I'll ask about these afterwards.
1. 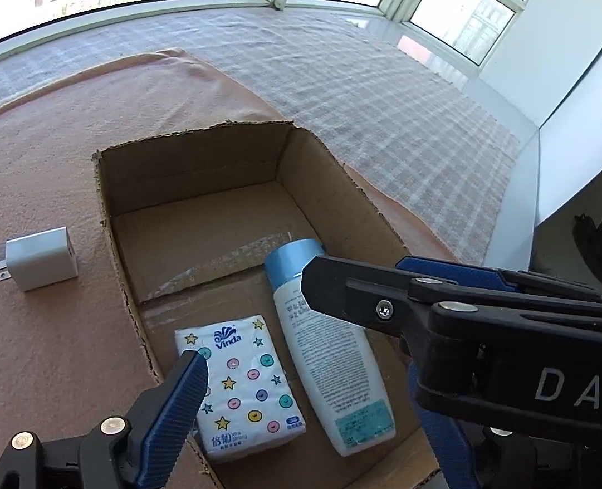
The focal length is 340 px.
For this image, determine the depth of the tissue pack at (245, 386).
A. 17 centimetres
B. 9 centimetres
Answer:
A. 17 centimetres
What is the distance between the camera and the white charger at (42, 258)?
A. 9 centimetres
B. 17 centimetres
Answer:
B. 17 centimetres
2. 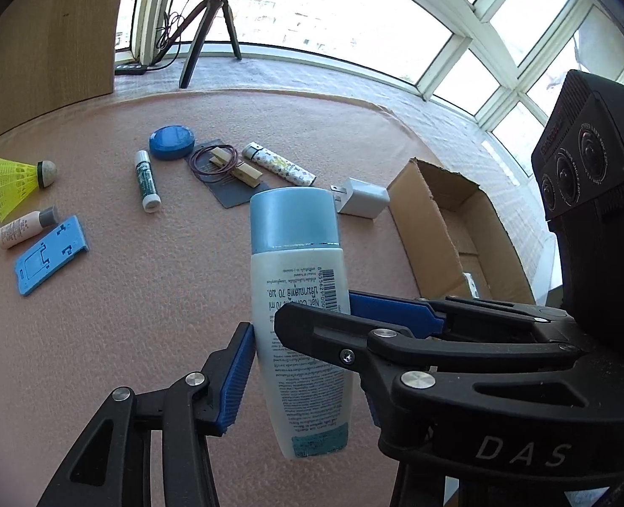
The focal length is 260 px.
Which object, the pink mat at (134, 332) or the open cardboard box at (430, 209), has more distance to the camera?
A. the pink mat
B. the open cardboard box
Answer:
B. the open cardboard box
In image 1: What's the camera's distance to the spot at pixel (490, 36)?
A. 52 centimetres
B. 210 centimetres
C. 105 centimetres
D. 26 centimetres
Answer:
C. 105 centimetres
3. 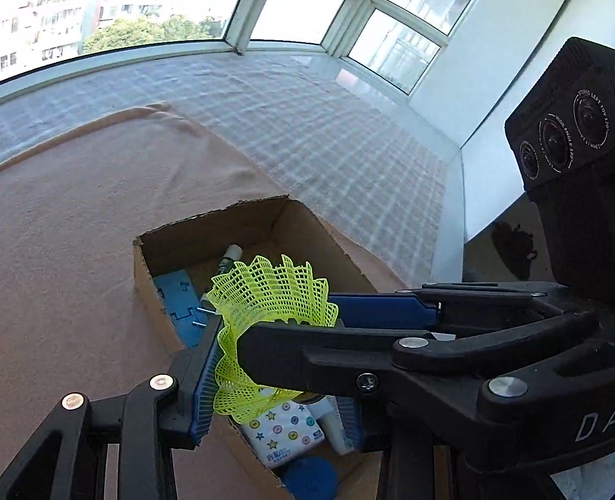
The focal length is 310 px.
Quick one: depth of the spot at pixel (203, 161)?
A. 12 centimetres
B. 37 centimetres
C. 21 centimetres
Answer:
B. 37 centimetres
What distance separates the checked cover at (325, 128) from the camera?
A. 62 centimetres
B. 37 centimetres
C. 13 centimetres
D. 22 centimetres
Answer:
A. 62 centimetres
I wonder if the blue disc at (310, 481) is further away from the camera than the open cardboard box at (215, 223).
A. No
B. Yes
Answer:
A. No
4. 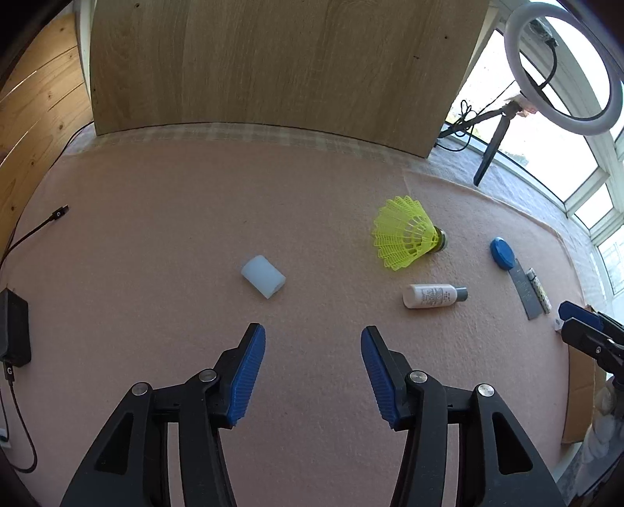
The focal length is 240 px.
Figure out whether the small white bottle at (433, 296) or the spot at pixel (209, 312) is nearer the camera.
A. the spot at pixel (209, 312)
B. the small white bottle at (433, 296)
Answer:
A. the spot at pixel (209, 312)
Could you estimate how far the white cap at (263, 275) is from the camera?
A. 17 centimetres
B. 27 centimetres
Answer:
A. 17 centimetres
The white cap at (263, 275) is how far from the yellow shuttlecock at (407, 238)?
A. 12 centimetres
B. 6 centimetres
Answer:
A. 12 centimetres
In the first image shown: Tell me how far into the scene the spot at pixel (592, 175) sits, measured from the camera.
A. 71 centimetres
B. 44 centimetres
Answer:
B. 44 centimetres
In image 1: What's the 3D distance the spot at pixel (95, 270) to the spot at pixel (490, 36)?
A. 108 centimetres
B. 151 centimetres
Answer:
B. 151 centimetres
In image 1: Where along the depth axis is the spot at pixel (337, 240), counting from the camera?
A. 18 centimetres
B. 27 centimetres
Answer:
B. 27 centimetres
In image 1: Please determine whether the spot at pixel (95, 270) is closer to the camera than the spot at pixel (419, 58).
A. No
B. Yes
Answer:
B. Yes
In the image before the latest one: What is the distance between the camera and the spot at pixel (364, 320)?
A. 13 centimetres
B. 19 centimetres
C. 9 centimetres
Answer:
A. 13 centimetres
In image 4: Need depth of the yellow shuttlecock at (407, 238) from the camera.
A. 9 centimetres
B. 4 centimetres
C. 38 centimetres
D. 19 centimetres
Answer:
D. 19 centimetres
